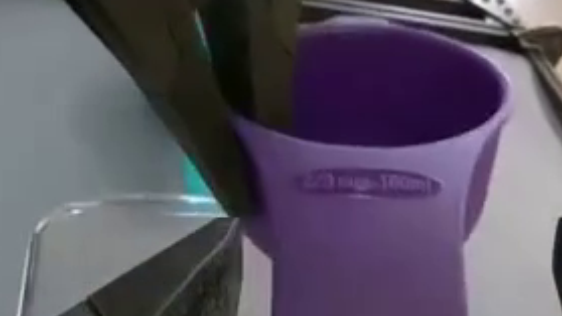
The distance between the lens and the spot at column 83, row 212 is 15.3 in.
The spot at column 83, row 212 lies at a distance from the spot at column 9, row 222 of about 1.5 in.
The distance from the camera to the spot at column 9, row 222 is 14.7 in.
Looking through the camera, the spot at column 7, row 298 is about 13.5 in away.
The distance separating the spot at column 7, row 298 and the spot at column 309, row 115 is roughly 9.0 in.
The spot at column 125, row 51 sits 5.3 in from the camera.
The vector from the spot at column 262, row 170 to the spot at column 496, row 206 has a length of 15.5 in.
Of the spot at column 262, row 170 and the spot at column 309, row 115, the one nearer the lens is the spot at column 262, row 170.
